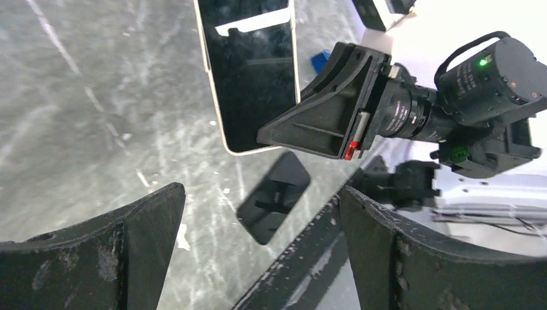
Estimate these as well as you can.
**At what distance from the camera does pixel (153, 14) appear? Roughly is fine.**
14 in

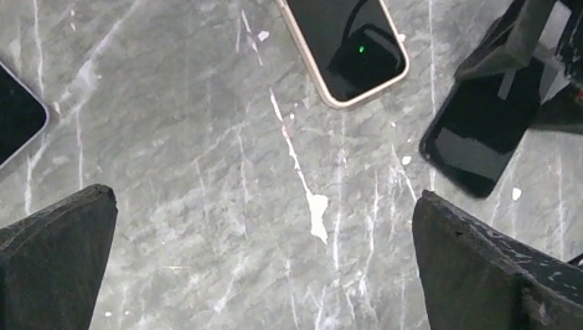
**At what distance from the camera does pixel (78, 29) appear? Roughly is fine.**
13 in

